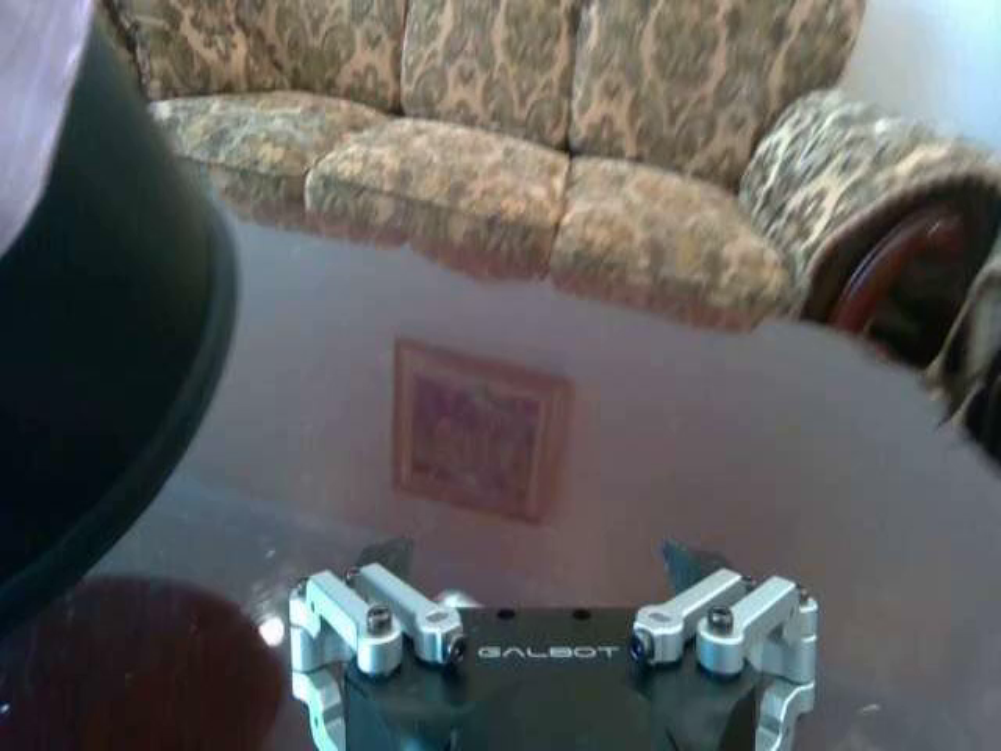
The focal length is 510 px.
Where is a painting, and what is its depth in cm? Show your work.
Pixel: (477, 423)
Edge pixels: (394, 413), (562, 452)
Span in the image = sqrt((562 - 394)^2 + (452 - 413)^2) = 172 px
True span ≈ 15.8 cm
Distance = focal length * true span / span in the image = 510 * 15.8 / 172 = 46.8 cm
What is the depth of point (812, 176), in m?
1.160
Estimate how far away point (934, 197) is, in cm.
95.8
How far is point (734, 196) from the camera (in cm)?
147.6
